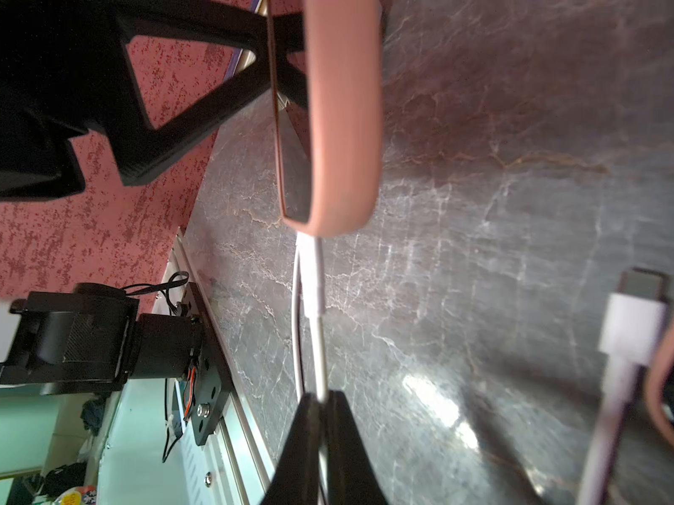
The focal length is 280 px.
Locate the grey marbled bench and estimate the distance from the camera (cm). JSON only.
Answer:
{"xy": [533, 174], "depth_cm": 11.2}

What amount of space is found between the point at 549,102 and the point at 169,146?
5.66 inches

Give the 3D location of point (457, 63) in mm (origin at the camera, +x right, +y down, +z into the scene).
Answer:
(60, -88, 144)

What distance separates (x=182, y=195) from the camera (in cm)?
53.8

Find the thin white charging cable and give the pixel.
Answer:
[317, 345]

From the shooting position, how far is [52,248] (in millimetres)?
457

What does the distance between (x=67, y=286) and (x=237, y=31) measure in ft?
2.01

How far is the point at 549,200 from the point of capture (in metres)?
0.11

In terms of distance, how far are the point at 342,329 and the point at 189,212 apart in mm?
506

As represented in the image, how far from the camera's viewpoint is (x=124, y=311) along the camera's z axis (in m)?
0.26

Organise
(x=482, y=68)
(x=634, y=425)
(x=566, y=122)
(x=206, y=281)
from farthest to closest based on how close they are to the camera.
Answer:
1. (x=206, y=281)
2. (x=482, y=68)
3. (x=566, y=122)
4. (x=634, y=425)

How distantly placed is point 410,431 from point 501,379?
4.5cm

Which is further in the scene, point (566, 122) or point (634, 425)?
point (566, 122)

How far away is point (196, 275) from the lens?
406 mm

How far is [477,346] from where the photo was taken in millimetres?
115

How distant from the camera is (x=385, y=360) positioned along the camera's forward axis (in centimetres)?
14.4

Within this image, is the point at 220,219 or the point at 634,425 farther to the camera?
the point at 220,219

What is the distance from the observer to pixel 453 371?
0.394 feet

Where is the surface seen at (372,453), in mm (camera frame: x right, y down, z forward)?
(16, 90, 139)
